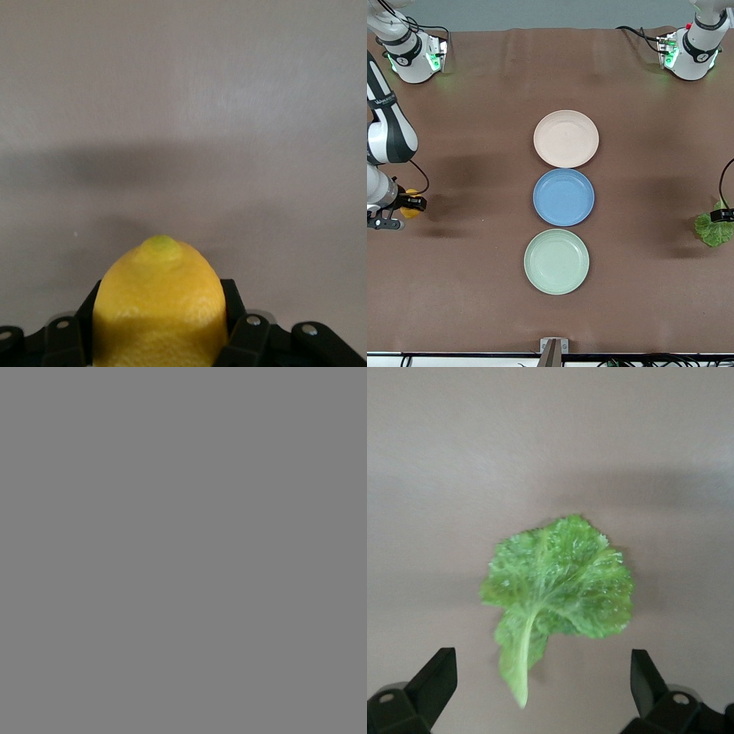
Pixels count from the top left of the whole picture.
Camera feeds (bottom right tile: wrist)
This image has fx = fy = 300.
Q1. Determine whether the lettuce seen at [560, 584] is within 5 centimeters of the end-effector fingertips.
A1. no

